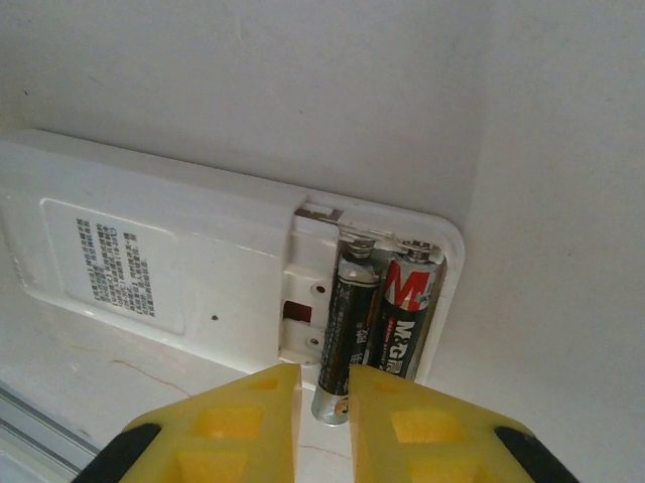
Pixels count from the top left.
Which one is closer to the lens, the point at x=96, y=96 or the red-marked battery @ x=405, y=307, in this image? the red-marked battery @ x=405, y=307
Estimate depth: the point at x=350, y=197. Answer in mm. ~91 millimeters
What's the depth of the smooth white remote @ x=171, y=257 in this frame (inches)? ~3.7 inches
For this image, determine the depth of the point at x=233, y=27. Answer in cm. ~8.5 centimeters
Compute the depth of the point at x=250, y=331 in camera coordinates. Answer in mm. ~97 millimeters
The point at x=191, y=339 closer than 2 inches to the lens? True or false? false
